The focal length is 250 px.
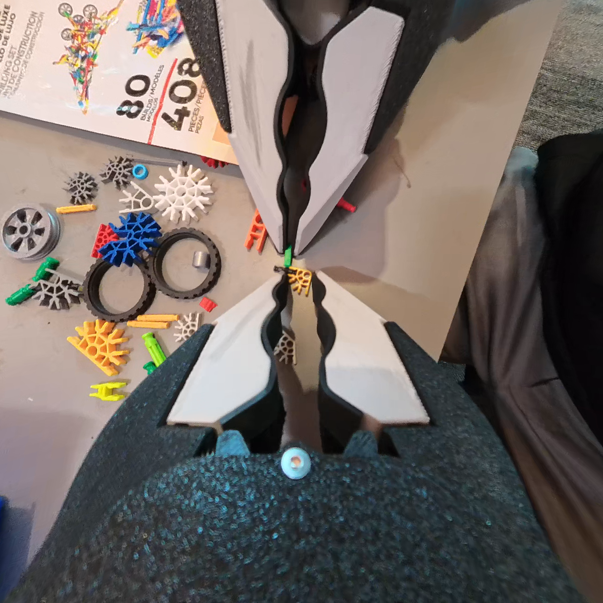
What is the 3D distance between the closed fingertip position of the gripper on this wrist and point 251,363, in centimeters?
8.3

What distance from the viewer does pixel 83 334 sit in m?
0.154

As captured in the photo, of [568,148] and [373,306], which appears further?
[568,148]

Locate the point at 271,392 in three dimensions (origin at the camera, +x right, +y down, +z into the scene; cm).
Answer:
(-0.8, 2.5, 7.1)

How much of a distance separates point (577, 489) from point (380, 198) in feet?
0.918

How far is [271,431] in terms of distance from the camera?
144mm

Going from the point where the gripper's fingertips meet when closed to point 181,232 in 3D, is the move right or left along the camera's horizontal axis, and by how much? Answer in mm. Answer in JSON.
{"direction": "left", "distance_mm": 75}

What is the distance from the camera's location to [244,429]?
2.67 inches

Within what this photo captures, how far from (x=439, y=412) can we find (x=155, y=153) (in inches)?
8.44

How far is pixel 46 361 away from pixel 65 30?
234mm

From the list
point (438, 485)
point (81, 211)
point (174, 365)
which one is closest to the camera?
point (438, 485)

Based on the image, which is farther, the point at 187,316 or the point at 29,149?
the point at 29,149

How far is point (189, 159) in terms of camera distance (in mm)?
169

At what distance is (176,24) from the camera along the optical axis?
0.171 metres

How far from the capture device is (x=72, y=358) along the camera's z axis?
15.9 centimetres

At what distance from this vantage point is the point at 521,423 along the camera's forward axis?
0.722ft

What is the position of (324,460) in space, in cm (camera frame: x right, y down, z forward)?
(0.5, 3.3, 5.2)

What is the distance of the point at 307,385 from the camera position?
146 mm

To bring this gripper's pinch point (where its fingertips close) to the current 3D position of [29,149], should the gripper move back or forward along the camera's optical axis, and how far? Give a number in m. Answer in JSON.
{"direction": "forward", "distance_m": 0.028}

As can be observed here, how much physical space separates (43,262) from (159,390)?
17.2 cm

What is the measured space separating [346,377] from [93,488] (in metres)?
0.062

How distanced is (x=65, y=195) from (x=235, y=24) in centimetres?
16.5

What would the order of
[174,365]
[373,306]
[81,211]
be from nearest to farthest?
1. [174,365]
2. [373,306]
3. [81,211]

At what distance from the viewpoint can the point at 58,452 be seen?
0.152 meters

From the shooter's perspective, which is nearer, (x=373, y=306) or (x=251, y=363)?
(x=251, y=363)

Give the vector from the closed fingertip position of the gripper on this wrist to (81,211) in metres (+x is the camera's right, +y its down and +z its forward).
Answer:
(-0.149, -0.045, 0.019)

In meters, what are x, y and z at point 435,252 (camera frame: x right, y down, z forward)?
(0.079, -0.029, 0.149)
